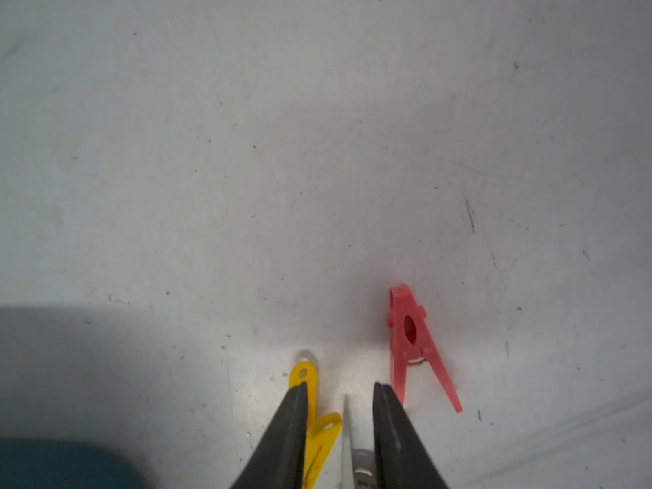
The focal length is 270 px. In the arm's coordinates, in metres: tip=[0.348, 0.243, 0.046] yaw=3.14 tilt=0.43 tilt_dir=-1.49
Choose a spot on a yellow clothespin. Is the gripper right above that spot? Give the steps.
Yellow clothespin: pixel (324, 428)
Going straight down, the gripper lands at: (347, 362)
Gap right in the image ≈ -0.009 m
Gap up in the image ≈ -0.021 m
Image right, in the arm's axes = (cos(yaw), sin(yaw)) = (cos(3.14), sin(3.14)) = (-1.000, 0.002)
Image up, in the arm's axes = (-sin(yaw), cos(yaw)) = (-0.002, -1.000)
Move = gap right * image right + gap up * image up = -0.009 * (-1.000, 0.002) + (-0.021) * (-0.002, -1.000) = (0.009, 0.021) m
New position = tip + move = (0.348, 0.243) + (0.009, 0.021) = (0.357, 0.264) m
Distance to move = sqrt(0.009^2 + 0.021^2) = 0.023 m
Lined up (within 0.02 m)? 0.023 >= 0.02, so no
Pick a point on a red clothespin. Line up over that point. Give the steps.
Red clothespin: pixel (414, 349)
Going straight down, the gripper lands at: (347, 362)
Gap right in the image ≈ 0.028 m
Gap up in the image ≈ 0.010 m
Image right, in the arm's axes = (cos(yaw), sin(yaw)) = (cos(3.14), sin(3.14)) = (-1.000, 0.002)
Image up, in the arm's axes = (-sin(yaw), cos(yaw)) = (-0.002, -1.000)
Move = gap right * image right + gap up * image up = 0.028 * (-1.000, 0.002) + 0.010 * (-0.002, -1.000) = (-0.028, -0.010) m
New position = tip + move = (0.348, 0.243) + (-0.028, -0.010) = (0.320, 0.233) m
Distance to move = sqrt((-0.028)^2 + (-0.010)^2) = 0.030 m
Already lined up (within 0.02 m)? 0.030 >= 0.02, so no
